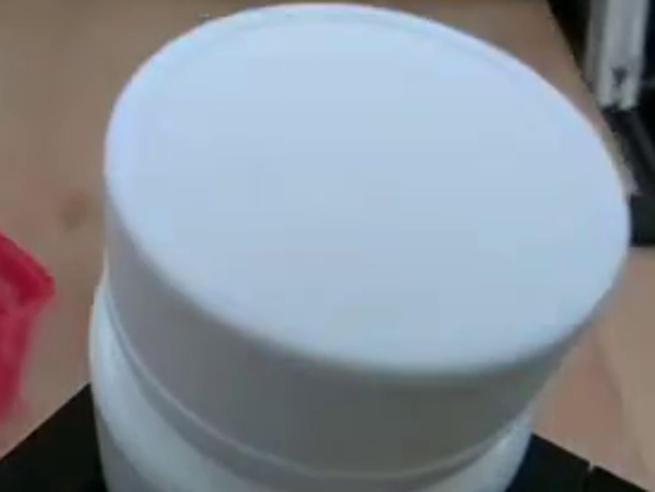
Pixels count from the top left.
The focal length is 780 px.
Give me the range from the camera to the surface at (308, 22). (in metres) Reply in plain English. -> The distance between the lens and the surface at (308, 22) is 0.060 metres.
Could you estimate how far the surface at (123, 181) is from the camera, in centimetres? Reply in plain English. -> The surface at (123, 181) has a depth from the camera of 4.8 centimetres.
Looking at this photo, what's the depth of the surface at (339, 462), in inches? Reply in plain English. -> The surface at (339, 462) has a depth from the camera of 2.0 inches.
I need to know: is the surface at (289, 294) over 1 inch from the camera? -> yep
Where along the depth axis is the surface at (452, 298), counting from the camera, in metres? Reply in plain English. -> The camera sees the surface at (452, 298) at a depth of 0.047 metres.
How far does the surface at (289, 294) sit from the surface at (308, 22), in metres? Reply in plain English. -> From the surface at (308, 22) to the surface at (289, 294) it is 0.025 metres.
